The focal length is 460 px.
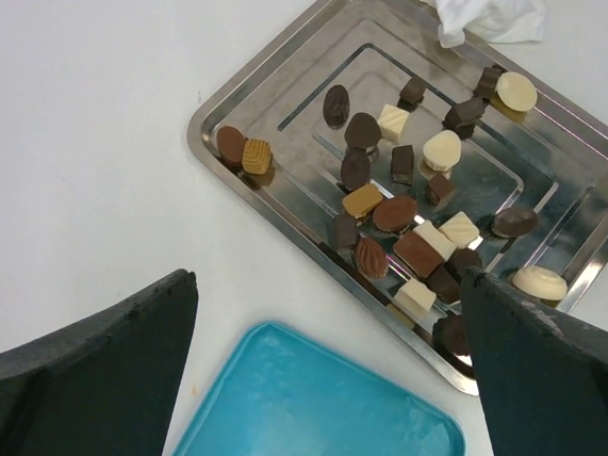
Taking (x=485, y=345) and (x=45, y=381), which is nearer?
(x=45, y=381)

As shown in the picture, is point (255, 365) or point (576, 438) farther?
point (255, 365)

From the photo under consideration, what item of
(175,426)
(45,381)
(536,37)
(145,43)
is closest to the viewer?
(45,381)

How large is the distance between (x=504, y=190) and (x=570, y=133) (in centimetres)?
8.3

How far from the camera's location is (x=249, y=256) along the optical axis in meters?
0.389

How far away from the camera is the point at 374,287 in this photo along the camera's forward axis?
0.367 meters

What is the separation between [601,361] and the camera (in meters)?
0.072

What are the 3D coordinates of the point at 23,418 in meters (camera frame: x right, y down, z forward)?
(-0.040, 0.027, 0.068)

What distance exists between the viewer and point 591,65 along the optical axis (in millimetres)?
407

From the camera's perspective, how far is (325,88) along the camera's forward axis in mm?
425

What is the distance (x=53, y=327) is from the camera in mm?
389

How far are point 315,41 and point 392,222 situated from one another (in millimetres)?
199

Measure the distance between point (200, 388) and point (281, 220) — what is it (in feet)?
0.480

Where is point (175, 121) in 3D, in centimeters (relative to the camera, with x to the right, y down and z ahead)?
(-11.8, -9.8, 43.1)

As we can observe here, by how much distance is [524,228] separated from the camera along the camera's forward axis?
35.6 centimetres

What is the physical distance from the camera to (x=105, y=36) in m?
0.466

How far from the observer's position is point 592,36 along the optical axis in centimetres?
41.6

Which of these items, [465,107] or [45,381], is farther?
[465,107]

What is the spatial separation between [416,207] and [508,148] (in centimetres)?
10.6

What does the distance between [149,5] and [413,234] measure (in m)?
0.354

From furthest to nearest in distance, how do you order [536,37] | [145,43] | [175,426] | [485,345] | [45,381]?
[145,43], [536,37], [175,426], [485,345], [45,381]

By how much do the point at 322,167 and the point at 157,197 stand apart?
0.483 ft

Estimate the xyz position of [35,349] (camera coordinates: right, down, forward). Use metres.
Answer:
(-0.049, 0.022, 0.087)
